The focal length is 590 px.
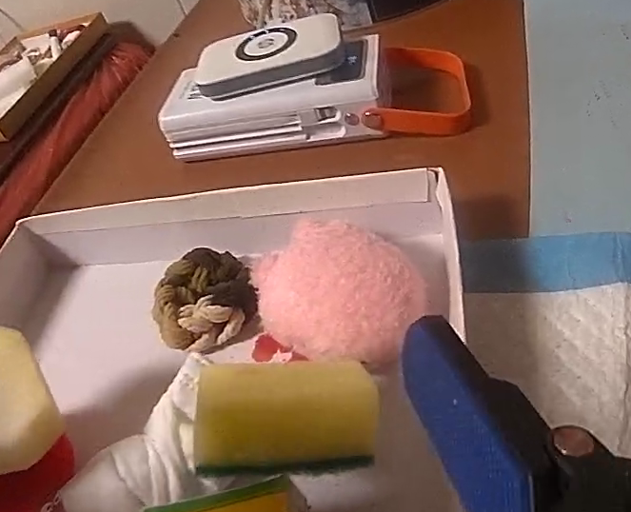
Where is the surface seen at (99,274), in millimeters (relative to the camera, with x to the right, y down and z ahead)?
(-128, 13, 336)

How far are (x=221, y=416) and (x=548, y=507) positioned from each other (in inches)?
4.85

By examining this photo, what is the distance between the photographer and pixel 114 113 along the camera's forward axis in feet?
1.528

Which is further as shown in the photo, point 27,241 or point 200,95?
point 200,95

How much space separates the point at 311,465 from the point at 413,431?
61mm

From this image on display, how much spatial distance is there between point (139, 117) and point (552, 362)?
362mm

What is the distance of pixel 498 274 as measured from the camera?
0.887 ft

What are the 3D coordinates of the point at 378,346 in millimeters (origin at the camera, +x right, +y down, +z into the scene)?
(25, 36, 229)

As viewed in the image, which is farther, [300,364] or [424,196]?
[424,196]

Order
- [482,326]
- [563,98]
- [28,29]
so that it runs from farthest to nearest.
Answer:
1. [28,29]
2. [563,98]
3. [482,326]

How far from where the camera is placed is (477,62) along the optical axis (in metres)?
0.388

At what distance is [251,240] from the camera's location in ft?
1.022

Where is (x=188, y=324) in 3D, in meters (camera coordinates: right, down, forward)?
(-0.058, 0.032, 0.268)

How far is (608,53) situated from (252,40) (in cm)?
24.9

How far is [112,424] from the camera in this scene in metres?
0.261

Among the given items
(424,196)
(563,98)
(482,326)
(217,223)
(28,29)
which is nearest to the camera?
(482,326)

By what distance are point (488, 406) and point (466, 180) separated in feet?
0.790

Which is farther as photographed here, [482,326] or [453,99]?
[453,99]

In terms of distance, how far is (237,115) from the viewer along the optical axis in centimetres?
35.6

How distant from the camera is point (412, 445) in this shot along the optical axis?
0.737ft

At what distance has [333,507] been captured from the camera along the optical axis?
214 mm

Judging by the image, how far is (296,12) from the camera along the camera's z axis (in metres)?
0.463

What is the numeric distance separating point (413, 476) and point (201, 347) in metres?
0.118
